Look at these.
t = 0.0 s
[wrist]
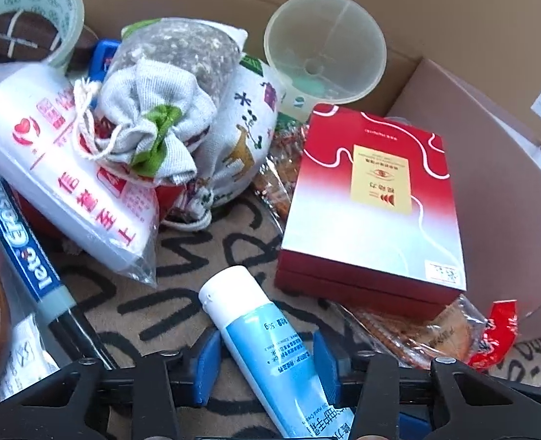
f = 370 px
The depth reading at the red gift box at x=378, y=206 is 8.0 inches.
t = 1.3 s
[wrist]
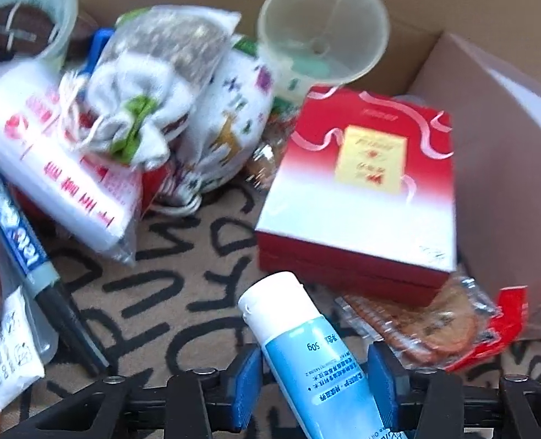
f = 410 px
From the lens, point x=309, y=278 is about 8.9 inches away.
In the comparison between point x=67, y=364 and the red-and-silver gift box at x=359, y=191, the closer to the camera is point x=67, y=364.
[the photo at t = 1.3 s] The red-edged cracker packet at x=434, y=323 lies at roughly 8.6 inches from the camera.
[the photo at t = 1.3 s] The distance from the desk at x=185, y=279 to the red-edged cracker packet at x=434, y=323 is 5.5 inches.
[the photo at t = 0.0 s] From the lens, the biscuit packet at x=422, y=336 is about 7.8 inches away.
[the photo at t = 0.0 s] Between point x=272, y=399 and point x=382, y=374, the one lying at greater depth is point x=272, y=399.
